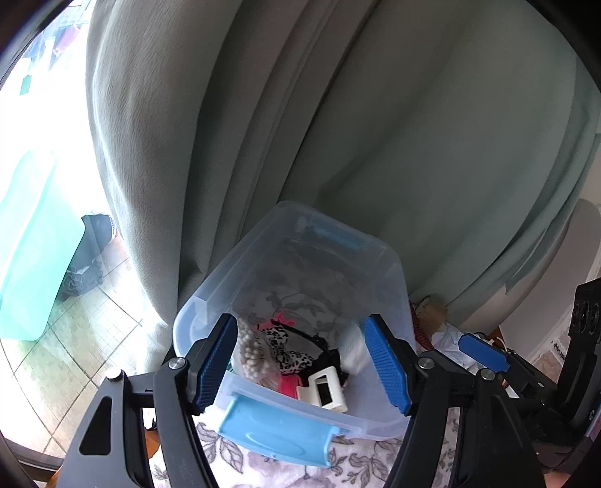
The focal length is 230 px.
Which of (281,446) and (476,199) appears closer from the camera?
(281,446)

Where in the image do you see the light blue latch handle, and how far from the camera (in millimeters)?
(278, 432), 142 millimeters

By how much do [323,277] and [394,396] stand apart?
376mm

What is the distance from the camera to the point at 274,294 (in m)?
0.433

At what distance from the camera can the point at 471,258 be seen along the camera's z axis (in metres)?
0.395

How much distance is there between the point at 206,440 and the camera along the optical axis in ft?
0.651

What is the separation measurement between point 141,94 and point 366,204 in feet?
1.363

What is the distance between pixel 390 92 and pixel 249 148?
0.926ft

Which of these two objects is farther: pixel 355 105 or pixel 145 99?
pixel 355 105

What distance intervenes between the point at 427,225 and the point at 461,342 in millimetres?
290

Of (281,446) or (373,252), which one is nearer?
(281,446)

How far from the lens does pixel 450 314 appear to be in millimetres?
480

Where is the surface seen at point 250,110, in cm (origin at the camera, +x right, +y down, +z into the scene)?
(-4.4, -13.3, 17.5)

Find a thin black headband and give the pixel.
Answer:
(305,335)

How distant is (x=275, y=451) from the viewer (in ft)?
0.415

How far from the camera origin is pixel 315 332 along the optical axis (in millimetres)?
395

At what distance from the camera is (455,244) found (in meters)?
0.410

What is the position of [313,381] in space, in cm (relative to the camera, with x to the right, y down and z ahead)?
(1.7, 14.9, 25.1)

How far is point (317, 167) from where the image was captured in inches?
16.16

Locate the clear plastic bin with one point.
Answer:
(301, 270)
